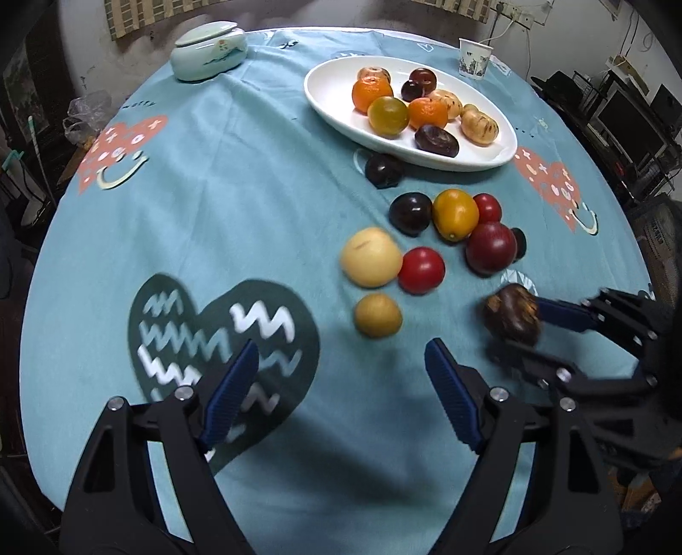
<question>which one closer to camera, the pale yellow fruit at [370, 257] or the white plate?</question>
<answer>The pale yellow fruit.</answer>
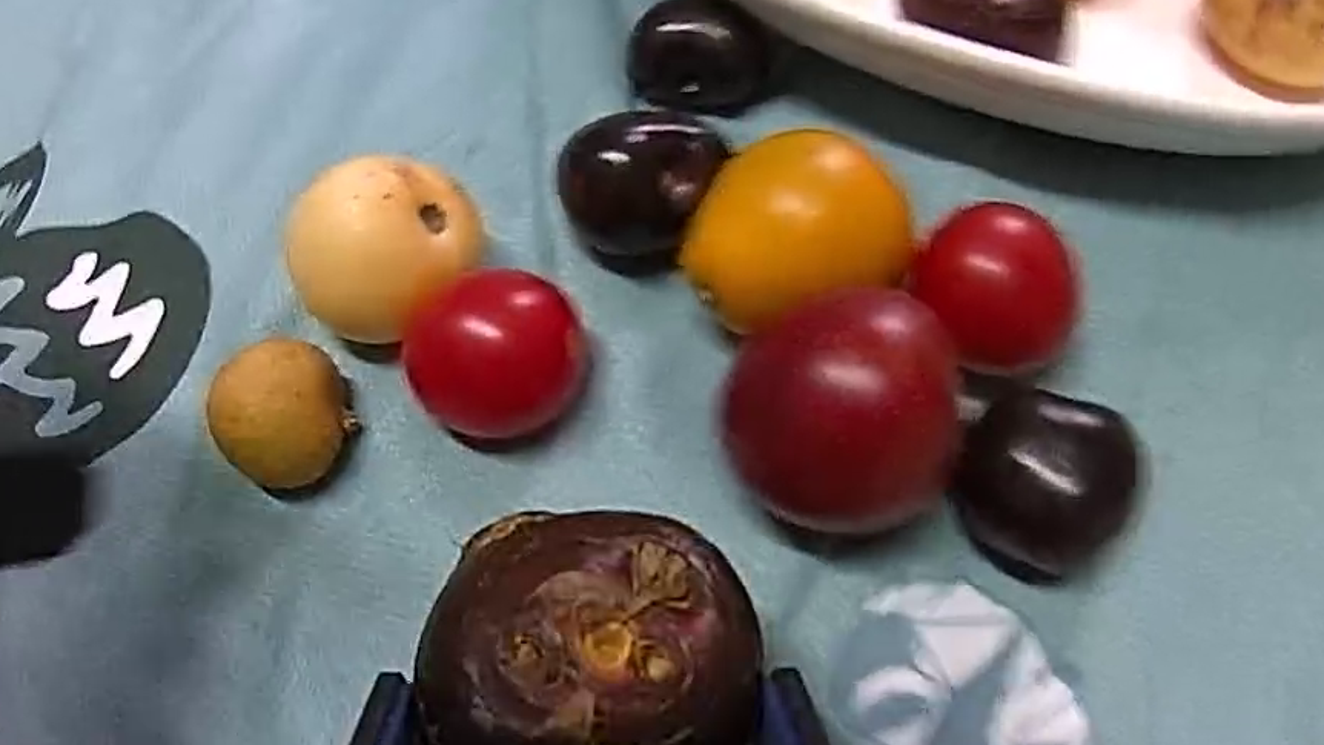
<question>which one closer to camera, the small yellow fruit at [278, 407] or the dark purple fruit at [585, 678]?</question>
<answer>The dark purple fruit.</answer>
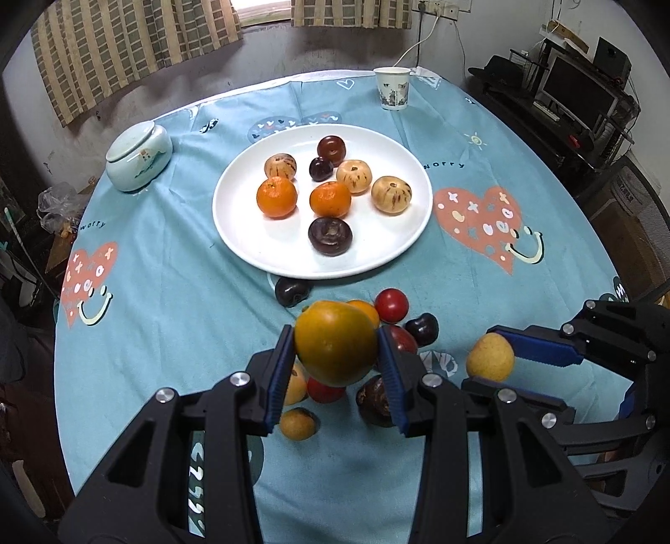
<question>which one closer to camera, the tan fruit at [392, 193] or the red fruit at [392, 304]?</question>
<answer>The red fruit.</answer>
